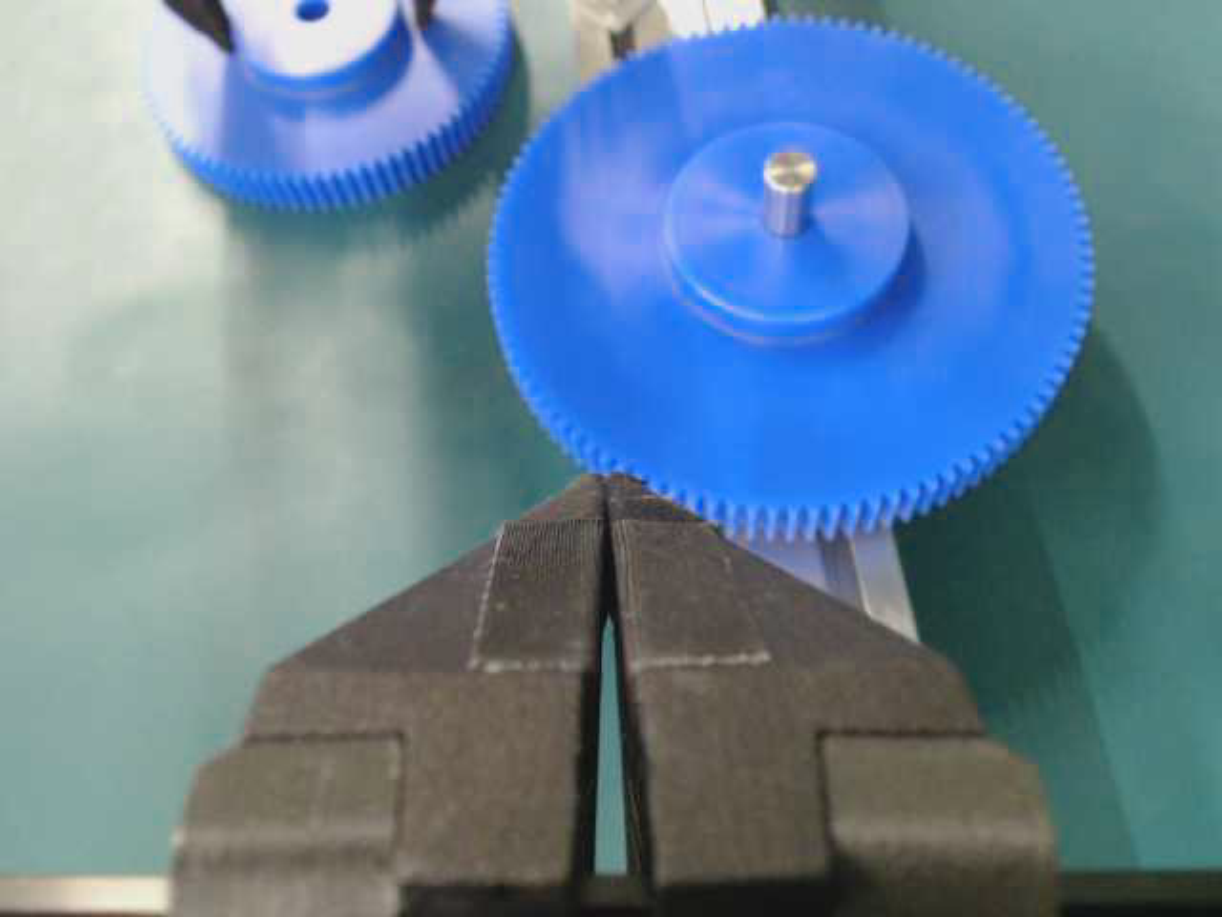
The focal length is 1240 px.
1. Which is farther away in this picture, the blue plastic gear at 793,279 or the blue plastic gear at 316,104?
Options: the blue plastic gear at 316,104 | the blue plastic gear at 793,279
the blue plastic gear at 316,104
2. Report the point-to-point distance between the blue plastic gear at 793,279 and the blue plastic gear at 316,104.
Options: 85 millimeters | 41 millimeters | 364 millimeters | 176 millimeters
176 millimeters
